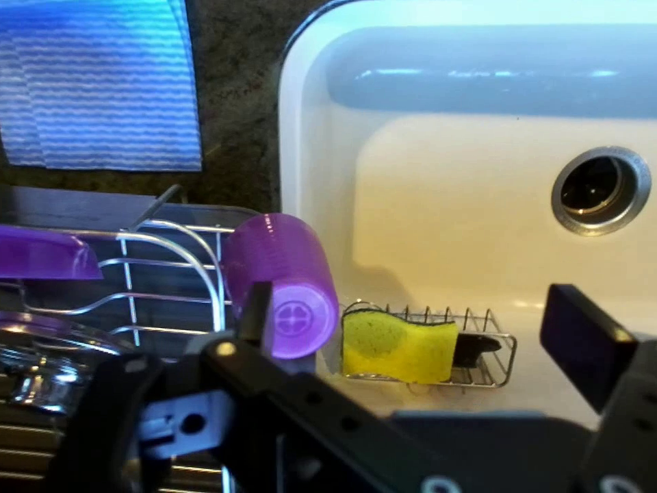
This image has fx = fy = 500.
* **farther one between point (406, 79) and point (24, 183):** Point (406, 79).
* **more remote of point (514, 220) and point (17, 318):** Point (514, 220).
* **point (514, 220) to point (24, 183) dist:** 54 cm.
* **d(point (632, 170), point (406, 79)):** 30 cm.
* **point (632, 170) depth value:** 62 cm.
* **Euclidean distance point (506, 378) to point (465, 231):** 19 cm.
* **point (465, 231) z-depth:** 65 cm.
